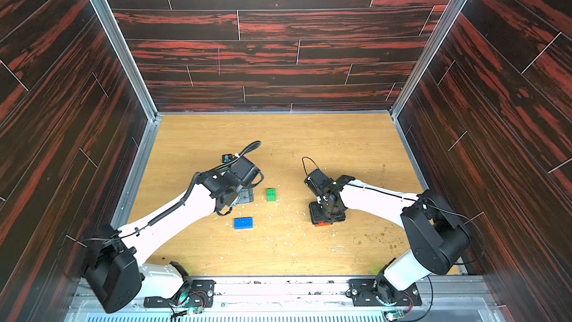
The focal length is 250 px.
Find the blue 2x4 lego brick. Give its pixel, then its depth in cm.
(245, 223), 86.9 cm
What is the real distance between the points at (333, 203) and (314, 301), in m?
0.319
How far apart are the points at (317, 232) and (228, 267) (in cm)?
31.6
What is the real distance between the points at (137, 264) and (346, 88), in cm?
100.9
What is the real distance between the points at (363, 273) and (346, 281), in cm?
5.9
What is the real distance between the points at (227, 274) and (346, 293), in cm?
36.3
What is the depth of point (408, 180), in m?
0.997
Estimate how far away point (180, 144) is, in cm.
111.7
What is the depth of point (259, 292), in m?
0.770
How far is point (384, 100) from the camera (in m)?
1.216
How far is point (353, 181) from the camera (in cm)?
64.8
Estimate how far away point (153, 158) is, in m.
1.078
